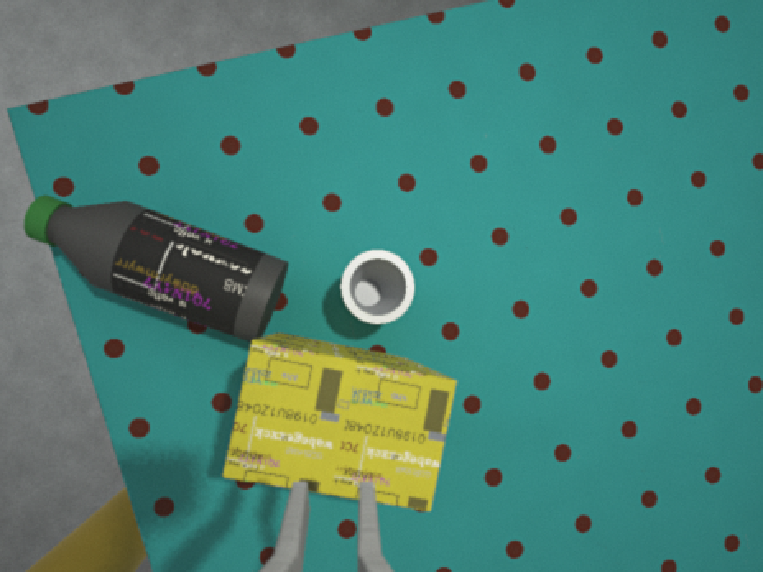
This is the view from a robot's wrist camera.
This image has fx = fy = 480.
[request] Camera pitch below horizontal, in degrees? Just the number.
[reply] 82
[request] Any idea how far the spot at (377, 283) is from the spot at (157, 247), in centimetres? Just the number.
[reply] 15.3
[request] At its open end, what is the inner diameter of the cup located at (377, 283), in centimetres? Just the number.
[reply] 3.6
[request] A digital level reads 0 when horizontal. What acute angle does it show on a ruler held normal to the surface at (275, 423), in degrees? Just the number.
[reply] 90
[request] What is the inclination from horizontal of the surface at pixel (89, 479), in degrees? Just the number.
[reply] 0
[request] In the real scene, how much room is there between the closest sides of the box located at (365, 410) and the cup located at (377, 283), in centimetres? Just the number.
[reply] 2.0
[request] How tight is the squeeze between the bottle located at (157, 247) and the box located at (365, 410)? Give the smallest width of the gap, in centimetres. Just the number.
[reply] 0.9
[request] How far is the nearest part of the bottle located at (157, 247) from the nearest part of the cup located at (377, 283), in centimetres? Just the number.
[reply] 4.0
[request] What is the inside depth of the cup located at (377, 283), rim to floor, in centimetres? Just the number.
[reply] 6.4
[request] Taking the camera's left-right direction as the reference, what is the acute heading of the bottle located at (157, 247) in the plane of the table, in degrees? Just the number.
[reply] 20
